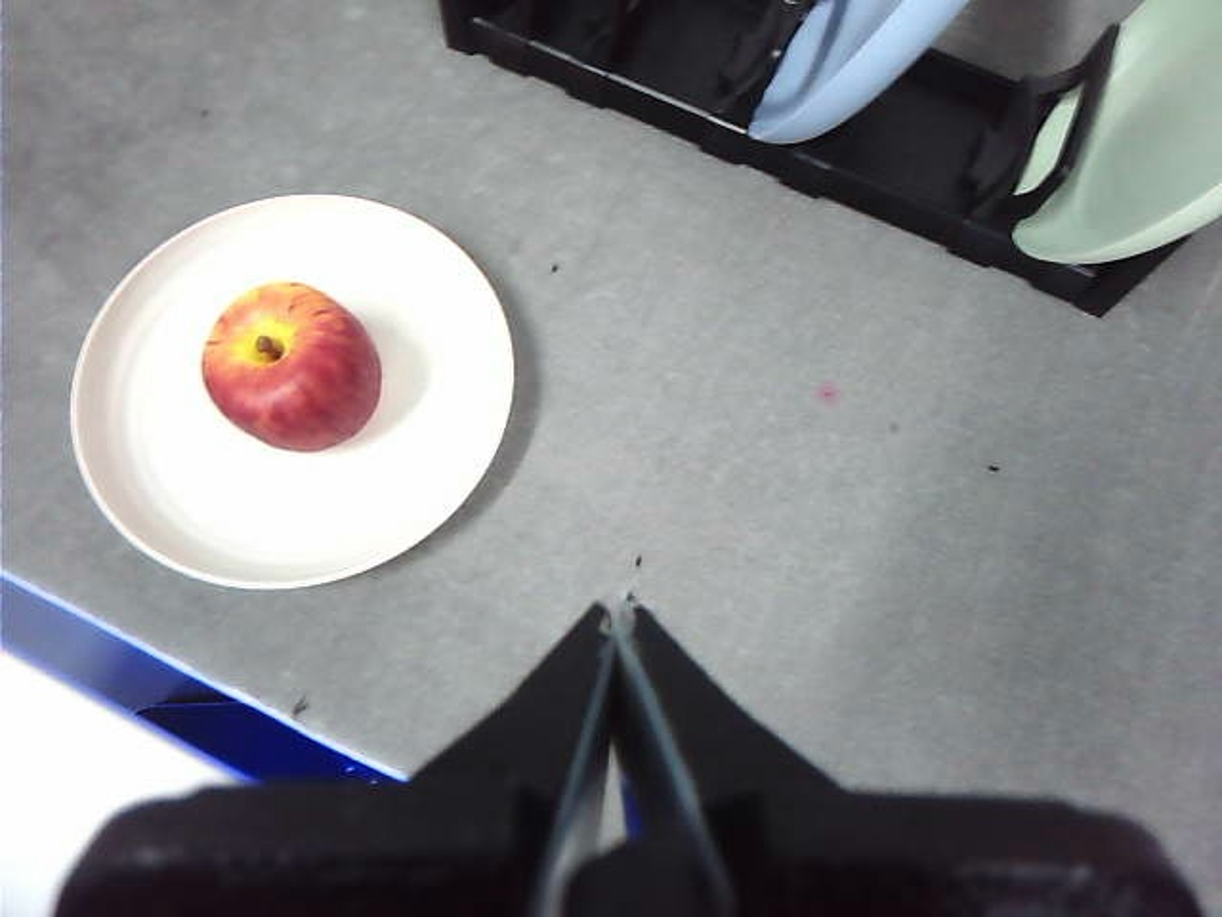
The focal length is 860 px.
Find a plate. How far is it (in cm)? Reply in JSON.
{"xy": [231, 511], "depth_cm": 39.3}
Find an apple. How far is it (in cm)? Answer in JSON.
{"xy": [291, 358], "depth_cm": 35.9}
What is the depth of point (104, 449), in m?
0.389
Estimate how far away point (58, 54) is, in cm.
48.0
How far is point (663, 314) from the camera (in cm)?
45.2
